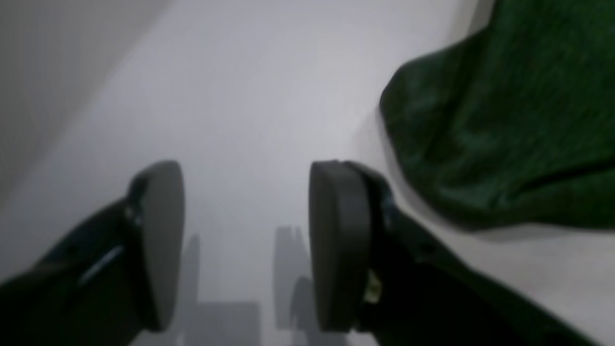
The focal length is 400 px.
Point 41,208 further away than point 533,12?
yes
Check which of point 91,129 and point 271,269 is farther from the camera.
point 91,129
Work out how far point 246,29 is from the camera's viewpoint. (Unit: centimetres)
21.2 cm
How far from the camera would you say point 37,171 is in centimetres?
24.3 cm
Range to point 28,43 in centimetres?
27.2 cm
